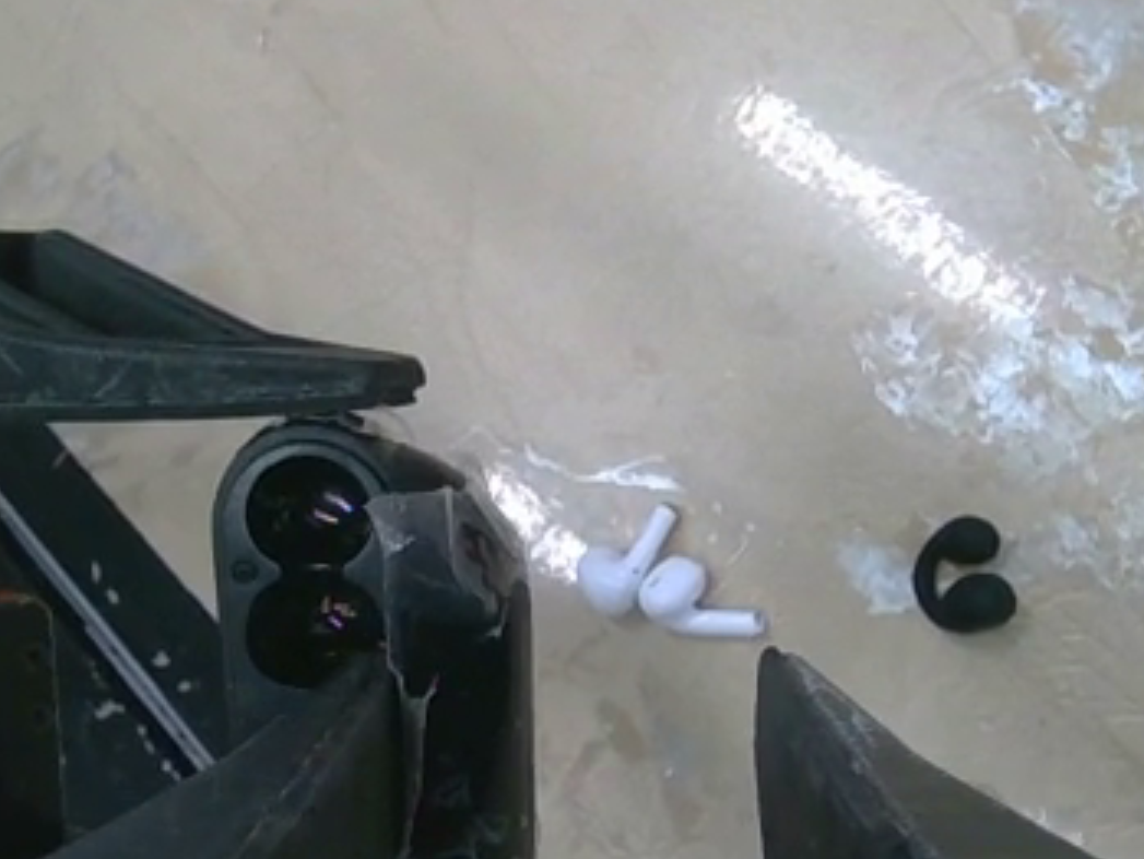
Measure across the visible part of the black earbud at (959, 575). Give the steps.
True size ≈ 2.5 cm
Edge pixels: (947, 527), (974, 632)
Size in pixels = √((974 − 947)² + (632 − 527)²) = 108 px
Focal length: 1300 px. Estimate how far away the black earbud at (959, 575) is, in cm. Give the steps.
Depth = focal length × true size / size in pixels = 1300 × 2.5 / 108 = 30.1 cm
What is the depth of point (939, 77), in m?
0.315
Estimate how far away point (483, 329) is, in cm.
36.1
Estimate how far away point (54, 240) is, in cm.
19.3
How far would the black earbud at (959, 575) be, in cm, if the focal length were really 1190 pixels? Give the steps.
Depth = focal length × true size / size in pixels = 1190 × 2.5 / 108 = 27.5 cm
